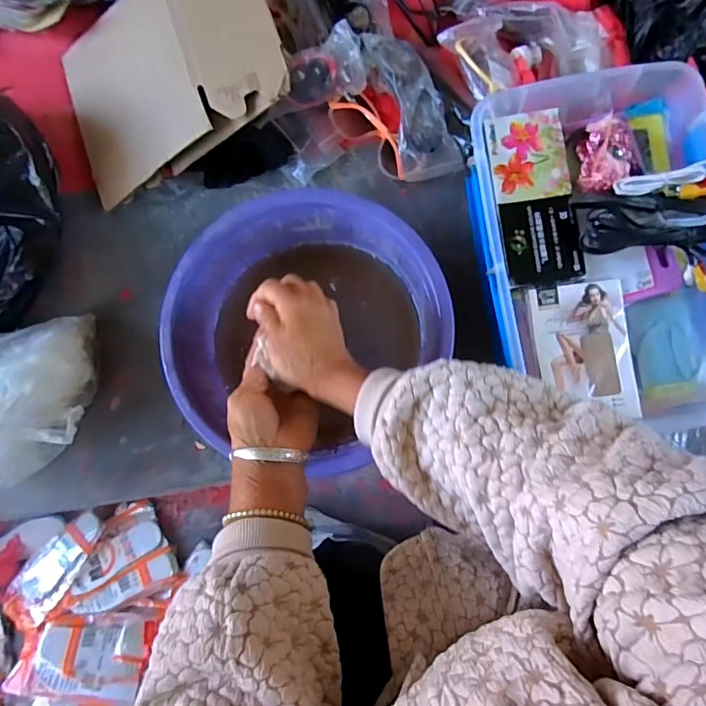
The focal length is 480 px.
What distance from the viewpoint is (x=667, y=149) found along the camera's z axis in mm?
519

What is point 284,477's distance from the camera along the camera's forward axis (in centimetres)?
36.0

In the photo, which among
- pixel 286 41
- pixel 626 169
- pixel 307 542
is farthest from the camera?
pixel 286 41

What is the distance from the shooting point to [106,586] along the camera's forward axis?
728mm

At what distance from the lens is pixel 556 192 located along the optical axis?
19.33 inches

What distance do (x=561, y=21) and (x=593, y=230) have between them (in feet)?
0.895

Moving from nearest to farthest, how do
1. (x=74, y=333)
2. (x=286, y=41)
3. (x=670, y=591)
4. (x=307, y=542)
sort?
(x=670, y=591) → (x=307, y=542) → (x=74, y=333) → (x=286, y=41)

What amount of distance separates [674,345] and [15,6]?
2.927 feet

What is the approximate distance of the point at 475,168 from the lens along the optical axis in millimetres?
505

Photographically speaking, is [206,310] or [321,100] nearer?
[206,310]

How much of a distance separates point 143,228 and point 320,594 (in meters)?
0.533

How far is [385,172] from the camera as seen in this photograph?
62.0 cm

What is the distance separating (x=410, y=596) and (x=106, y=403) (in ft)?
1.509

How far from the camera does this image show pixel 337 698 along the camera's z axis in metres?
0.291

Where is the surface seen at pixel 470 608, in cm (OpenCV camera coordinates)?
(8.6, 18.6, 32.9)

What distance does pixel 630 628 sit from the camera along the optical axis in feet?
0.564

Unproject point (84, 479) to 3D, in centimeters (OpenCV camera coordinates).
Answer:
(-32.2, 15.6, 59.0)

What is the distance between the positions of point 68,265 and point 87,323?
0.087 metres

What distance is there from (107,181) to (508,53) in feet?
1.727

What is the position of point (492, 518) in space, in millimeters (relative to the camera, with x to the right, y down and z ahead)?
(90, 107, 293)

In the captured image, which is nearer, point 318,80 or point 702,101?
point 702,101

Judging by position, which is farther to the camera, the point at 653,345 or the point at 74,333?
the point at 74,333

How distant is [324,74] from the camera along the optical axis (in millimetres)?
610
